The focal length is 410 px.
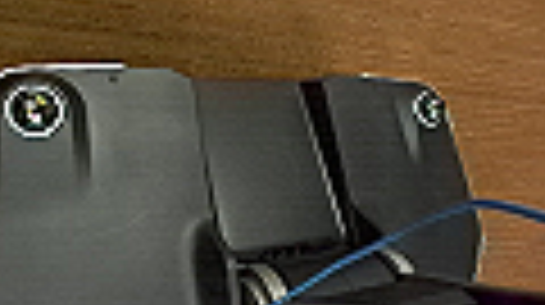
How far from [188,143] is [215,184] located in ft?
0.214

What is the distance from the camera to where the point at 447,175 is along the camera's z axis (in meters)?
0.642

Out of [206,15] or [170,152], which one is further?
[206,15]

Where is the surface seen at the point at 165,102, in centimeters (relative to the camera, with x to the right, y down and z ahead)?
(-12.5, -5.8, 47.9)

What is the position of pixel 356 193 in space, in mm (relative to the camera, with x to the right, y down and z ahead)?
(111, 55, 552)

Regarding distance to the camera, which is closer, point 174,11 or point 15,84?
point 15,84

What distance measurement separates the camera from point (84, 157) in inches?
16.57

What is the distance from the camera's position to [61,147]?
0.413 meters

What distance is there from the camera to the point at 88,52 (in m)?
0.614

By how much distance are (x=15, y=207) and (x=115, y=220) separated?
0.305 feet

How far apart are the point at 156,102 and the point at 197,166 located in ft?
0.290

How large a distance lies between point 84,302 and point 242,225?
0.194 m

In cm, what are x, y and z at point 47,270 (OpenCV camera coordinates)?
(-21.5, 11.3, 37.8)

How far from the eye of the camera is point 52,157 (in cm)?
40.7

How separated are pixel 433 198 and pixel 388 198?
0.283 feet

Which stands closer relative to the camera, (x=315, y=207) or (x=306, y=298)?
(x=306, y=298)

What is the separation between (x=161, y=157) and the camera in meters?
0.455

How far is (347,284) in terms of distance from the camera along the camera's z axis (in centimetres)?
39.1

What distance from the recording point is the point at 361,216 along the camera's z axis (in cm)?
54.6

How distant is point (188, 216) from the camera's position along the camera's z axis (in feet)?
1.450

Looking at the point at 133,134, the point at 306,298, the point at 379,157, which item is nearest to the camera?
the point at 306,298

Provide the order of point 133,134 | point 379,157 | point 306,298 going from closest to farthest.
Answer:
point 306,298
point 133,134
point 379,157
